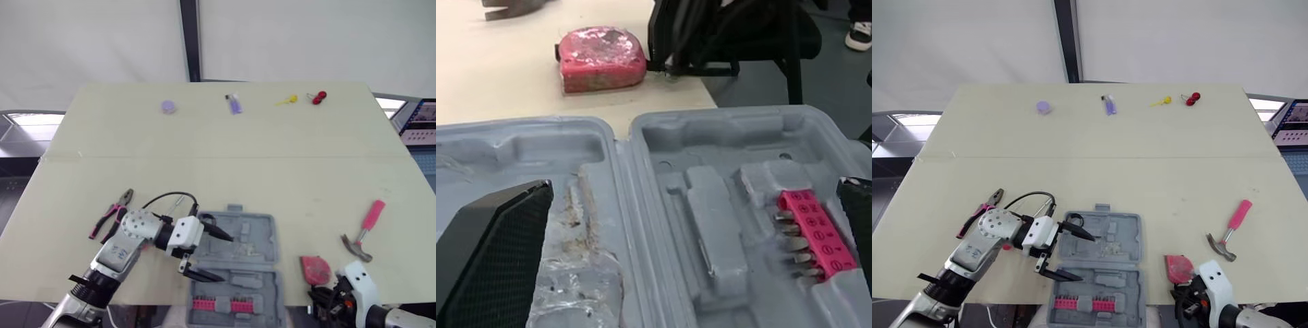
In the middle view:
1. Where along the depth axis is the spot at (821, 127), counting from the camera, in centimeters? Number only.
24
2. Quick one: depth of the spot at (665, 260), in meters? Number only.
0.18
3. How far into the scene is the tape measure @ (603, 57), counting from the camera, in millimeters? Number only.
291
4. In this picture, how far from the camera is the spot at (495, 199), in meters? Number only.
0.08
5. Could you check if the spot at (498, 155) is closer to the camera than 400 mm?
Yes
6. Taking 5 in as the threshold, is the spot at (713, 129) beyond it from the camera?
Yes
